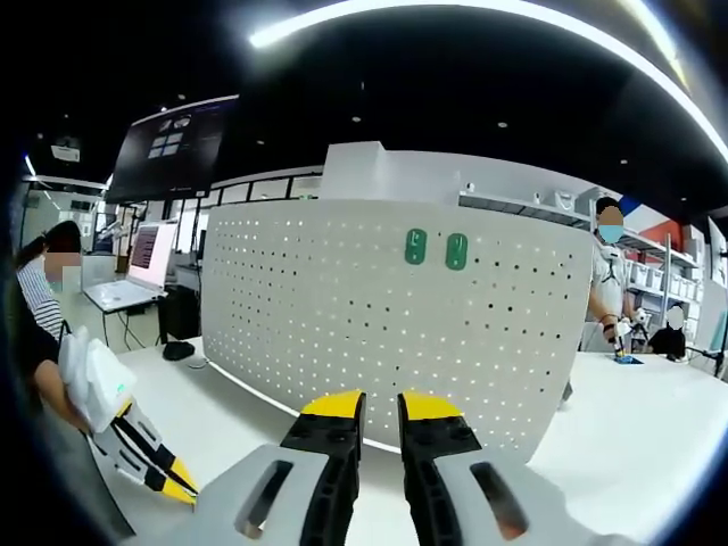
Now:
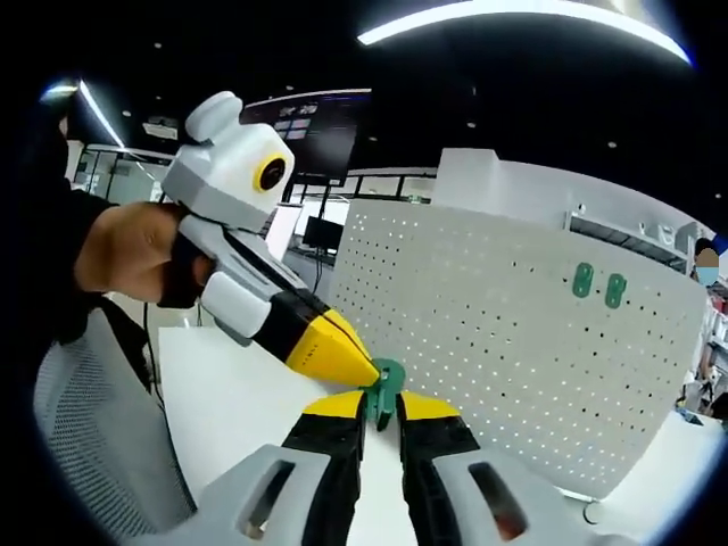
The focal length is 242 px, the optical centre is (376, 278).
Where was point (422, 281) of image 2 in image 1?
[267, 275]
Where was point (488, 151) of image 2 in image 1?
[374, 143]
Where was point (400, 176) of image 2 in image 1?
[289, 178]
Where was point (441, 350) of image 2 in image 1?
[295, 339]
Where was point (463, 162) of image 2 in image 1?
[349, 156]
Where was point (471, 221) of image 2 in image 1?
[302, 209]
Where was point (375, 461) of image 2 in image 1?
hidden
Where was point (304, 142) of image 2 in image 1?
[177, 157]
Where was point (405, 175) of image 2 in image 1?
[294, 176]
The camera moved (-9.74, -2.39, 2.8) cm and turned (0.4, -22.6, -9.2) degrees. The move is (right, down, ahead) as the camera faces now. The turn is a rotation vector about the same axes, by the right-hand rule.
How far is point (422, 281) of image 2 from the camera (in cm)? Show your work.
In image 1: (267, 275)
Lens distortion: too large to triangulate
Depth ≈ 39.1 cm
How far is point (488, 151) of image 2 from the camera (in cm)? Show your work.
In image 1: (374, 143)
Lens distortion: too large to triangulate
Depth ≈ 245.4 cm
